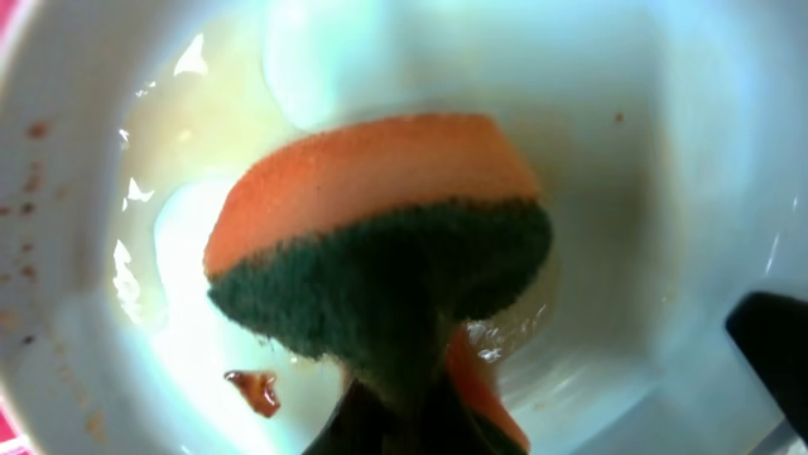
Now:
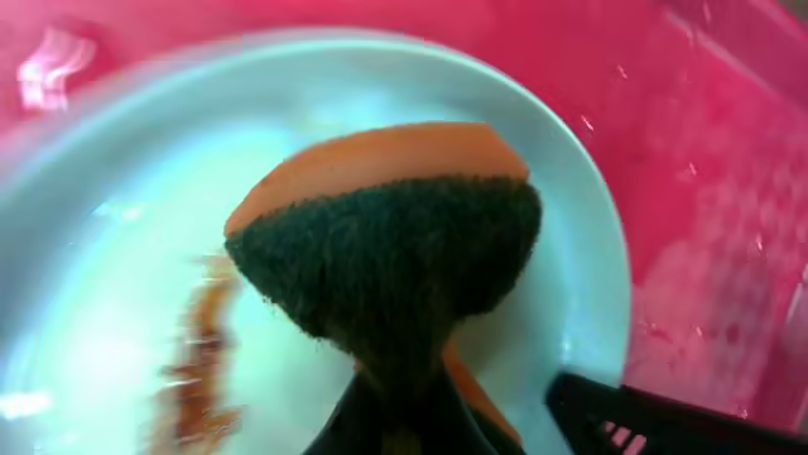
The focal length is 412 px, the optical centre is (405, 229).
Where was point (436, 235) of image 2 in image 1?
moved
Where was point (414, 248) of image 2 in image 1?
moved
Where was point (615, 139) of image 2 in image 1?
out of view
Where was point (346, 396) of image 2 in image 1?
on the gripper
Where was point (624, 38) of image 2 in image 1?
out of view
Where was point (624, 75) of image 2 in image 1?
out of view
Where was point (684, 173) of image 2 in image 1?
out of view
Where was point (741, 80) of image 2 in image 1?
out of view
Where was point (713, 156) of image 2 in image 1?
out of view
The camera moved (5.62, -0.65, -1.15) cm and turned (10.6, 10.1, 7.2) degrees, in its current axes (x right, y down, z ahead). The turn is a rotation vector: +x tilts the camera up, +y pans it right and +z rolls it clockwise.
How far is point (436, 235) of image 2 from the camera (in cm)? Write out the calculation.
In image 1: it moved, so can't triangulate
Depth ≈ 7.3 cm
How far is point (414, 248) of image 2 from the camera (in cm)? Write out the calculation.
In image 1: it moved, so can't triangulate
Depth ≈ 7.2 cm
